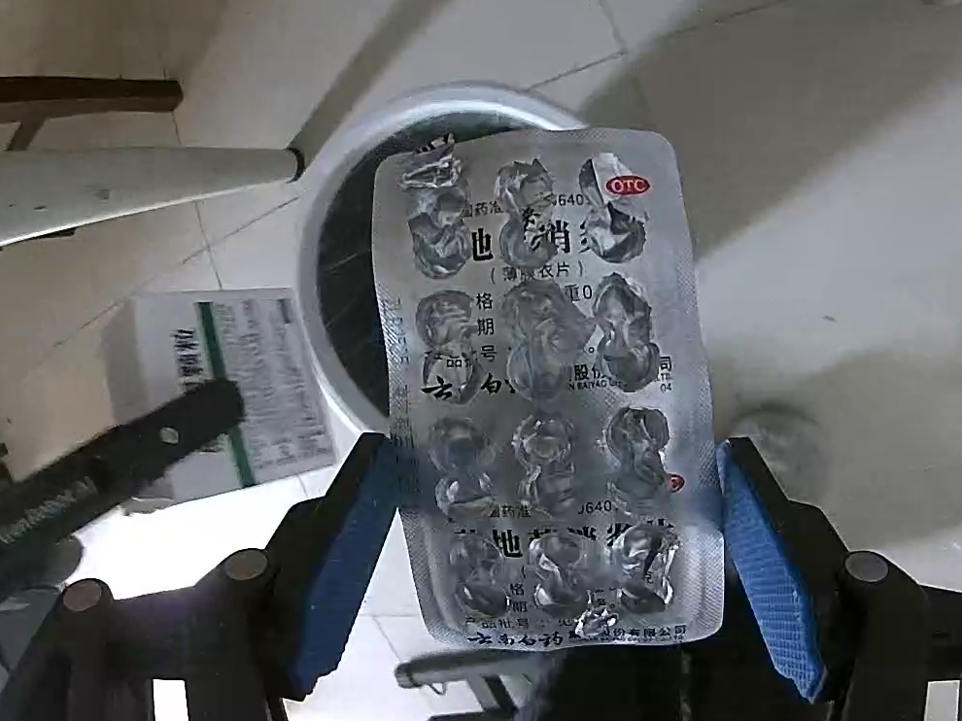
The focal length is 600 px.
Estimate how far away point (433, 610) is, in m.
0.109
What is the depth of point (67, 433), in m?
0.947
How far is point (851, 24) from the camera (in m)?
0.488
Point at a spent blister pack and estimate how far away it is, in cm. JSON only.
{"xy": [534, 260], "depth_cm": 10.8}
